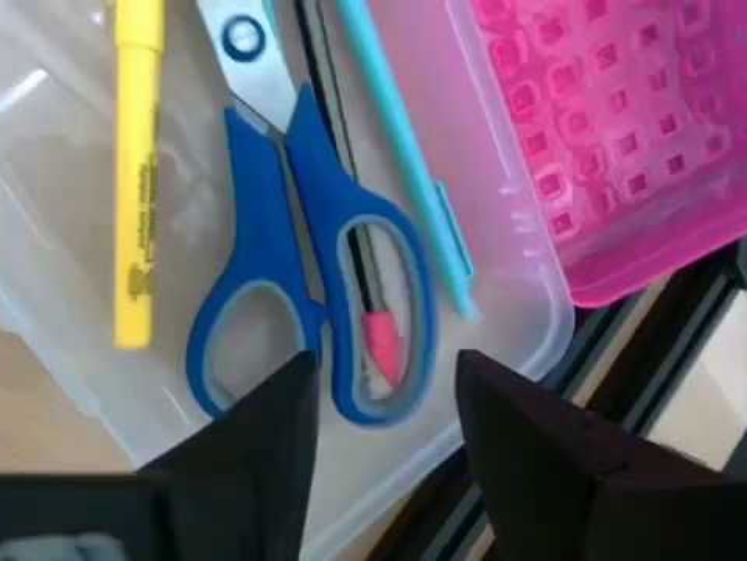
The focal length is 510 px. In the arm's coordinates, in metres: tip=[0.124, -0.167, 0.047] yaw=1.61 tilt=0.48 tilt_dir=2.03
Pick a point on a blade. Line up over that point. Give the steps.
Blade: at (268, 94)
Going straight down, the gripper lands at: (299, 315)
Error right in the picture ≈ -0.013 m
Error up in the picture ≈ 0.064 m
Picture right, in the arm's axes = (cos(yaw), sin(yaw)) = (cos(1.61), sin(1.61)) = (-0.039, 0.999)
Picture up, in the arm's axes = (-sin(yaw), cos(yaw)) = (-0.999, -0.039)
Move = error right × picture right + error up × picture up = -0.013 × (-0.039, 0.999) + 0.064 × (-0.999, -0.039) = (-0.063, -0.015) m
Target = tip + move = (0.124, -0.167) + (-0.063, -0.015) = (0.061, -0.182) m
Length of the move = √((-0.063)² + (-0.015)²) = 0.065 m
Lined up already (within 0.02 m)? 0.065 ≥ 0.02, so no
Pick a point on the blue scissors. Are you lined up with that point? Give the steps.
Blue scissors: at (341, 208)
Going straight down, the gripper lands at: (299, 315)
Error right in the picture ≈ 0.007 m
Error up in the picture ≈ 0.034 m
Picture right, in the arm's axes = (cos(yaw), sin(yaw)) = (cos(1.61), sin(1.61)) = (-0.039, 0.999)
Picture up, in the arm's axes = (-sin(yaw), cos(yaw)) = (-0.999, -0.039)
Move = error right × picture right + error up × picture up = 0.007 × (-0.039, 0.999) + 0.034 × (-0.999, -0.039) = (-0.034, 0.006) m
Target = tip + move = (0.124, -0.167) + (-0.034, 0.006) = (0.090, -0.161) m
Length of the move = √((-0.034)² + 0.006²) = 0.035 m
Lined up (within 0.02 m)? 0.035 ≥ 0.02, so no
